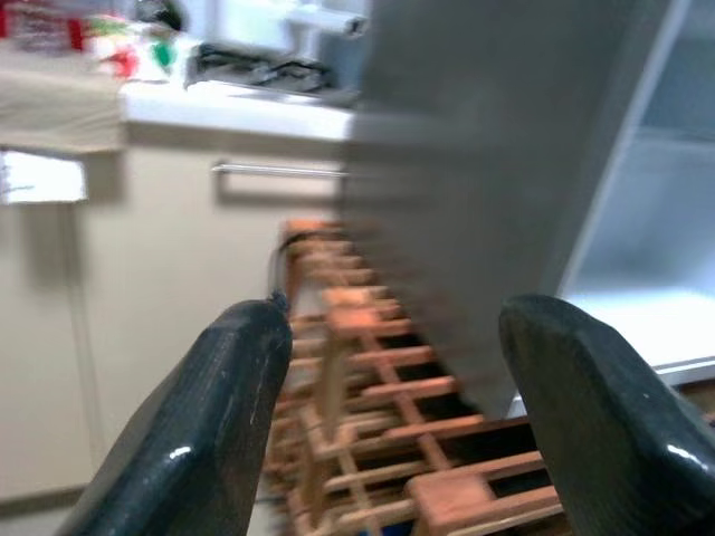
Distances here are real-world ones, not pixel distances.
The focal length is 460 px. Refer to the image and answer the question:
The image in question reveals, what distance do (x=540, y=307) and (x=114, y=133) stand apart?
0.595 metres

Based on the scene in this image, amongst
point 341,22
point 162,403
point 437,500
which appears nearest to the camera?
point 162,403

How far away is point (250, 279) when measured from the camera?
754 mm

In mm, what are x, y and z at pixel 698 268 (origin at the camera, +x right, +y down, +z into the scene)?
(421, 0, 563)

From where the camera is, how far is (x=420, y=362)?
0.456 meters

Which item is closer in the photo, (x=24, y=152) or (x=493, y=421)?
(x=493, y=421)

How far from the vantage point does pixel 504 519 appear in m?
0.334

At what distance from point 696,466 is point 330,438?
54.5cm

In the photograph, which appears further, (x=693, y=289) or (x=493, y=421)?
(x=693, y=289)

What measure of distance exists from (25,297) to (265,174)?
0.386 metres

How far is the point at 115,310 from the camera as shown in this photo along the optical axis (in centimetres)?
70.3

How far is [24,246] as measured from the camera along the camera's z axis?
2.003ft

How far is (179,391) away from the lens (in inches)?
2.52

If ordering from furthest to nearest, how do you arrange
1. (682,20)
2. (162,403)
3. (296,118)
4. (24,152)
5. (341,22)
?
(341,22) > (296,118) > (24,152) > (682,20) > (162,403)

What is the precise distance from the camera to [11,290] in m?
0.636

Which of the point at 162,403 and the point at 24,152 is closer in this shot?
the point at 162,403

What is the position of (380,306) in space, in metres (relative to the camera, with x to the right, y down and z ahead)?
(0.022, 0.045, 0.530)

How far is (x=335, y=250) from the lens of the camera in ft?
2.233

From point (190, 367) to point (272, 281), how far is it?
2.343 ft

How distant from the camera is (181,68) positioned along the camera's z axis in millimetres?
658

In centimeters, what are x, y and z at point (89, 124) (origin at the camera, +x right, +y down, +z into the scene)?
(-32.4, -17.2, 53.9)

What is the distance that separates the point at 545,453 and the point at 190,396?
2.56 inches

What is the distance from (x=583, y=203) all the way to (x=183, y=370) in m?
0.297
